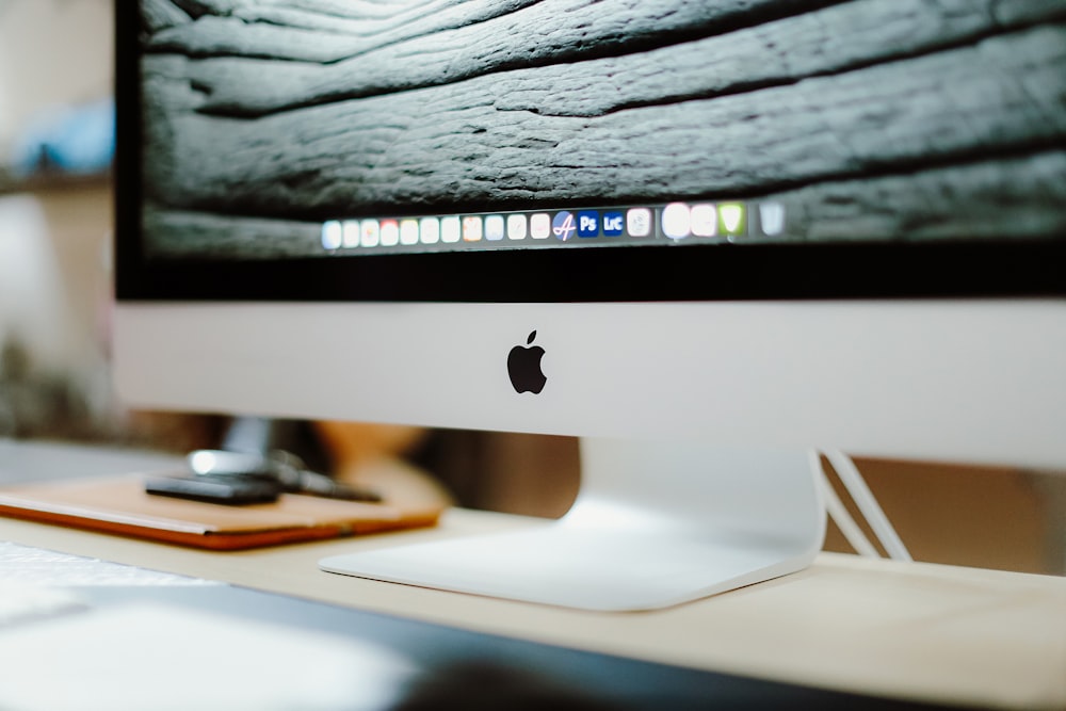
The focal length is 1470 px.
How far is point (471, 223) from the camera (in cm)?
75.1
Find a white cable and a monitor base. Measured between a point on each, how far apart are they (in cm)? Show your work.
White cable: pixel (868, 504), depth ≈ 81.3 cm
Monitor base: pixel (635, 533), depth ≈ 79.9 cm
Difference in the image plane ≈ 13.0 cm
Depth difference = 81.3 − 79.9 = 1.4 cm
Total distance = √(difference in the image plane² + depth difference²) = √(13.0² + 1.4²) = 13.1 cm
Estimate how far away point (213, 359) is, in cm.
85.4
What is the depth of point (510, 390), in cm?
74.1
